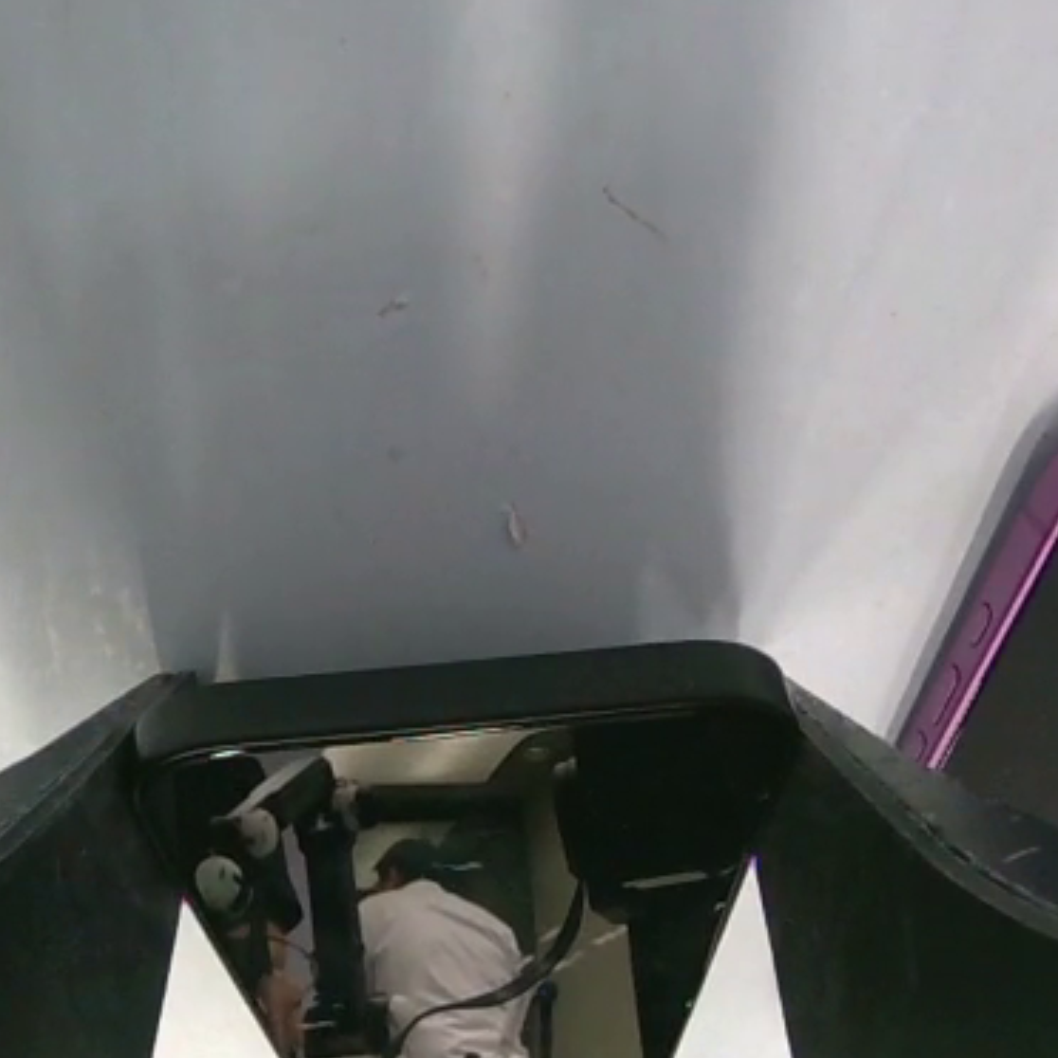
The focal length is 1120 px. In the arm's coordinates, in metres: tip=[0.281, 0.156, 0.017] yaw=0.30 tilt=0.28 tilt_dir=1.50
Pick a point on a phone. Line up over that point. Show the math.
Phone: at (470, 877)
Spot straight below the gripper: (470, 697)
Offset right in the picture ≈ -0.001 m
Offset up in the picture ≈ -0.018 m
Picture right, in the arm's axes = (cos(yaw), sin(yaw)) = (cos(0.30), sin(0.30)) = (0.955, 0.296)
Picture up, in the arm's axes = (-sin(yaw), cos(yaw)) = (-0.296, 0.955)
Move = offset right × picture right + offset up × picture up = -0.001 × (0.955, 0.296) + (-0.018) × (-0.296, 0.955) = (0.004, -0.017) m
New position = tip + move = (0.281, 0.156) + (0.004, -0.017) = (0.285, 0.139) m
Distance to move = √(0.004² + (-0.017)²) = 0.017 m
Lined up before moving (within 0.02 m)? 0.017 < 0.02, so yes
